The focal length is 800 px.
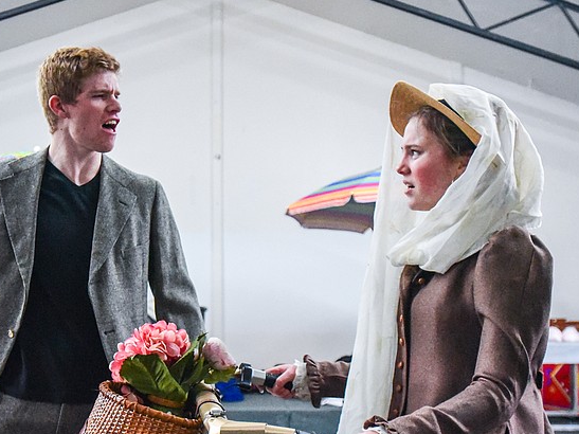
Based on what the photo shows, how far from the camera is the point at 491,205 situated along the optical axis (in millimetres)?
1674

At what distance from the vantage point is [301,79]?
358 inches

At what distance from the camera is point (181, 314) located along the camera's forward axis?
203cm

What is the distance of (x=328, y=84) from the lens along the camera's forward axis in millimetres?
9118

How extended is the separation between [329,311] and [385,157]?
273 inches

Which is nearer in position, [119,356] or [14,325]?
[119,356]

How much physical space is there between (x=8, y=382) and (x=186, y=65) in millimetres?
7483

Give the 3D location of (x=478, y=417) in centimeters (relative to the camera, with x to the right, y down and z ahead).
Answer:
(33, 35, 143)

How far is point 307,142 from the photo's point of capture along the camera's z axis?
29.5ft

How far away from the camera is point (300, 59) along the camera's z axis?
9142mm

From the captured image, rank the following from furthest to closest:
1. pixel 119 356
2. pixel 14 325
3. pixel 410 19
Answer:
pixel 410 19, pixel 14 325, pixel 119 356

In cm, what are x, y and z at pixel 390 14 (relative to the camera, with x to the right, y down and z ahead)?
(102, -209, 855)

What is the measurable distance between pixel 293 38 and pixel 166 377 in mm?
8139

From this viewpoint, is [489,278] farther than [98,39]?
No

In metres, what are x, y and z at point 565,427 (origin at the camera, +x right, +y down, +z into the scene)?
(2.13, 1.64, 6.37)

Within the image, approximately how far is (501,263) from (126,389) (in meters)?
0.76

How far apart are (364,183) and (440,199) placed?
473 centimetres

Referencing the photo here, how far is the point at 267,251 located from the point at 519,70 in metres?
3.26

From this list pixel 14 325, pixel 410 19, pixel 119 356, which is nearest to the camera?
pixel 119 356

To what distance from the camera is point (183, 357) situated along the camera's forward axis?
1.40 meters

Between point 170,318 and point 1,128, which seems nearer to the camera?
point 170,318

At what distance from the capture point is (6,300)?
1853mm

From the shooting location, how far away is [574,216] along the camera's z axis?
8.92 metres
